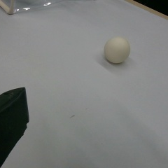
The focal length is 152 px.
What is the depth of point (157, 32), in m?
0.339
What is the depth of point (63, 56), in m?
0.237
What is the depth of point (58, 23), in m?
0.307
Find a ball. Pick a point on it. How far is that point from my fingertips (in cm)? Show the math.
Where the fingertips would meet: at (100, 95), depth ≈ 11.2 cm
Ball: at (117, 50), depth ≈ 22.0 cm
Ahead = object depth - fingertip depth = 22.0 - 11.2 = 10.8 cm
Right of the fingertips ≈ 3.3 cm
Down from the fingertips ≈ -5.8 cm
Straight-line distance = √(ahead² + right² + down²) = √(10.8² + 3.3² + (-5.8)²) = 12.7 cm
